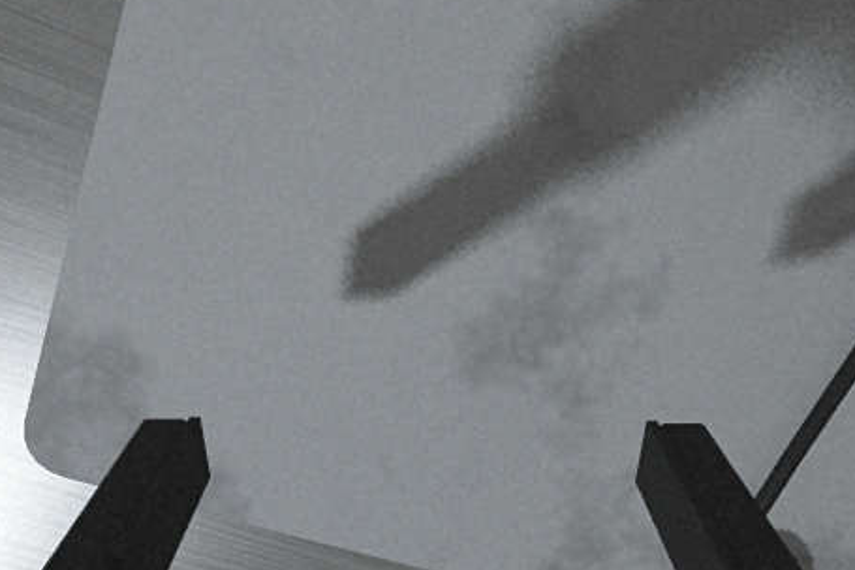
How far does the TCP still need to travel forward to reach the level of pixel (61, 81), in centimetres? 4 centimetres
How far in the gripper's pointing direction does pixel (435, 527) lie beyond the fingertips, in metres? 0.03 metres
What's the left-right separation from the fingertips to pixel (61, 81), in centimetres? 8 centimetres to the left
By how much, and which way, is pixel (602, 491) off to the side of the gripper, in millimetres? 51 millimetres to the right
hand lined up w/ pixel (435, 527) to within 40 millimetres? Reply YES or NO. NO
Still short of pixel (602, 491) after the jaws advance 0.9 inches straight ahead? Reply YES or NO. YES
